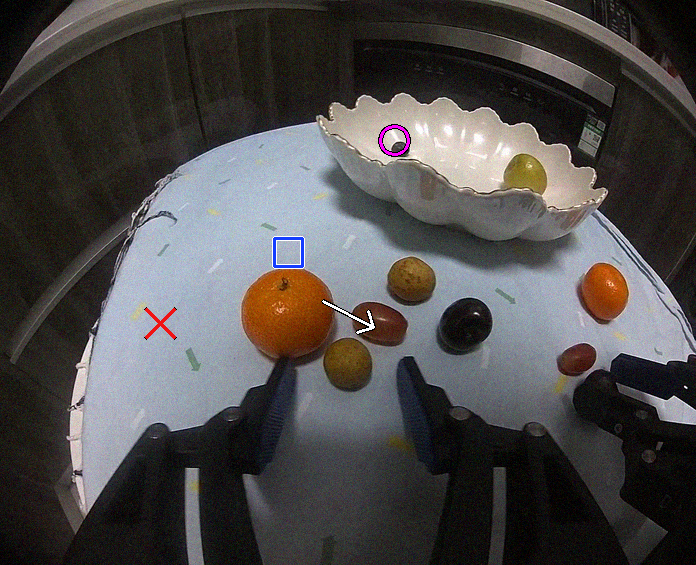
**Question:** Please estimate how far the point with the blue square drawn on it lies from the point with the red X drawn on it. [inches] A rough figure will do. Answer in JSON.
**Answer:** {"answer_in": 4}

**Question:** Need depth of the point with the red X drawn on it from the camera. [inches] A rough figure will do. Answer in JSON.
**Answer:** {"answer_in": 6}

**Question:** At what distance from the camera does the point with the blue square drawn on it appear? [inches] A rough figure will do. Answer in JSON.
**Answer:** {"answer_in": 7}

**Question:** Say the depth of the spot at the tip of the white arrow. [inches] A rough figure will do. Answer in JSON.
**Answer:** {"answer_in": 5}

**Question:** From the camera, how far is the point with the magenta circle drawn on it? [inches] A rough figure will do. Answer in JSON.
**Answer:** {"answer_in": 11}

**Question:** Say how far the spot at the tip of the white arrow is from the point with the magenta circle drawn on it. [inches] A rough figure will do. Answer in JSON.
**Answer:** {"answer_in": 10}

